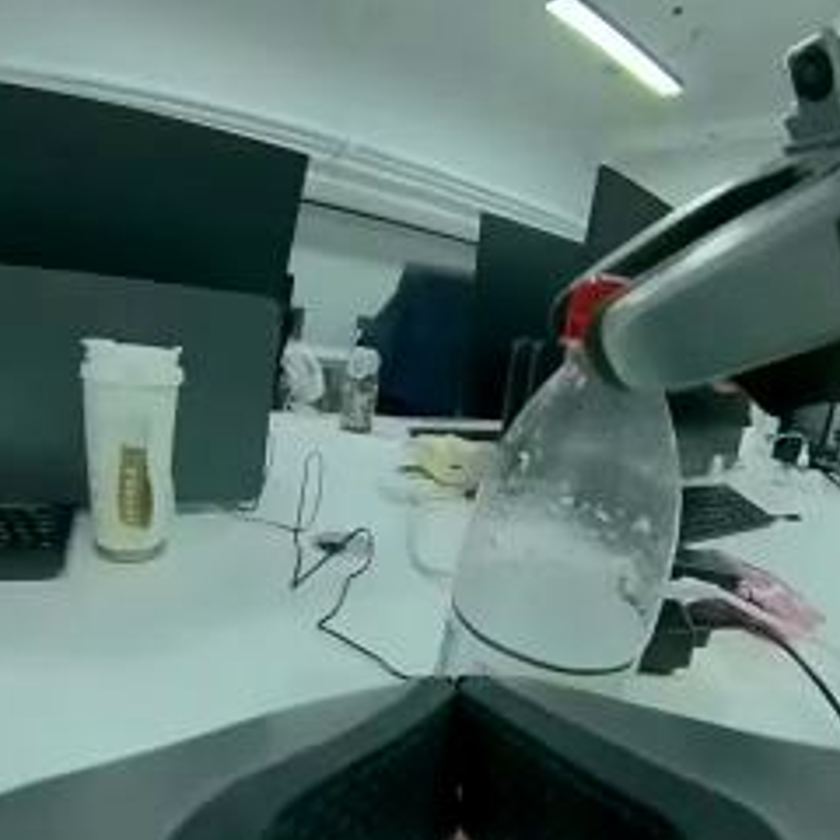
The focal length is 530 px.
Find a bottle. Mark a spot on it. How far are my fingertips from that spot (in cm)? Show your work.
Where the fingertips would meet: at (478, 671), depth ~ 11.0 cm
Bottle: at (572, 533), depth ~ 14.8 cm
Ahead = object depth - fingertip depth = 14.8 - 11.0 = 3.8 cm
Right of the fingertips ~ 2.9 cm
Down from the fingertips ~ -2.3 cm
Distance = sqrt(ahead**2 + right**2 + down**2) = sqrt(3.8**2 + 2.9**2 + (-2.3)**2) = 5.3 cm
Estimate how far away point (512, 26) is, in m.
3.020
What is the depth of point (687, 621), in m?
0.347
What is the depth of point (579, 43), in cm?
311.3
